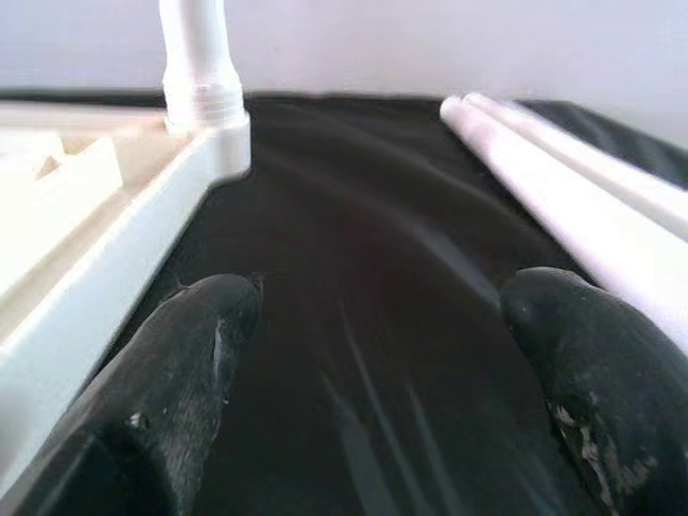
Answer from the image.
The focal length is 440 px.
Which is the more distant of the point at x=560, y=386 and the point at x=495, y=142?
The point at x=495, y=142 sits farther back.

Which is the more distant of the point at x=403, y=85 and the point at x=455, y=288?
The point at x=403, y=85 sits farther back.

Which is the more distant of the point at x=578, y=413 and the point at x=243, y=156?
The point at x=243, y=156 sits farther back.

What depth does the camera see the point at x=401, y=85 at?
Depth: 20.3 inches.

